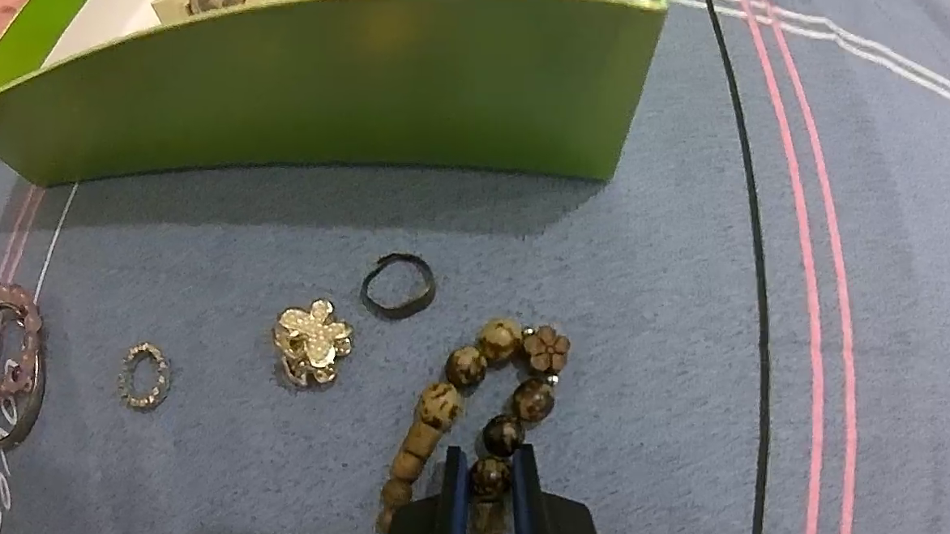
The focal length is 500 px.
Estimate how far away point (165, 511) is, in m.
0.128
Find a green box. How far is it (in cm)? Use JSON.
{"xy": [516, 65], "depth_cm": 10.7}
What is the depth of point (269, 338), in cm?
14.3
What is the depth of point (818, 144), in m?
0.159
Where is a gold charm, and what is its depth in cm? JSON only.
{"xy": [309, 339], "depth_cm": 12.9}
